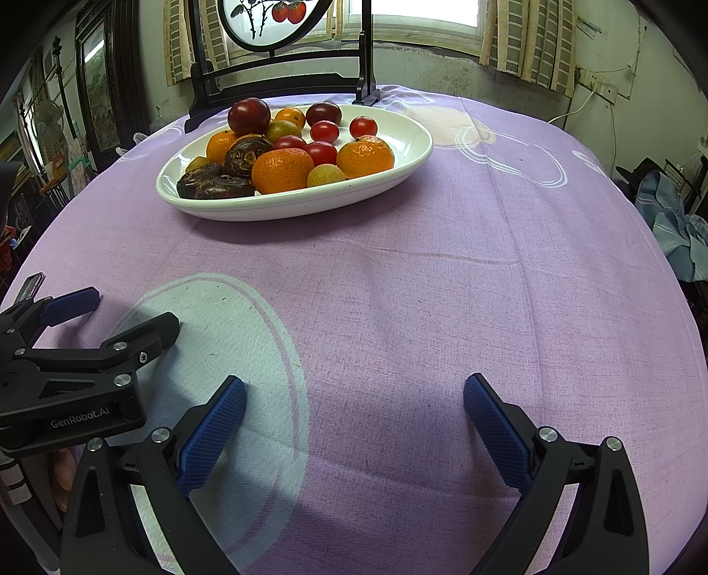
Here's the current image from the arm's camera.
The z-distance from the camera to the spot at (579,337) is 12.1 centimetres.
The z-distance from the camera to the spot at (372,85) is 35.6 centimetres.
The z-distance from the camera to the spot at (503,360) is 11.9 centimetres.
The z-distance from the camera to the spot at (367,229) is 17.5 centimetres.
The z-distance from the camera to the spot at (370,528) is 7.8 centimetres.
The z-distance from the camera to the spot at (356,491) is 8.8 centimetres.
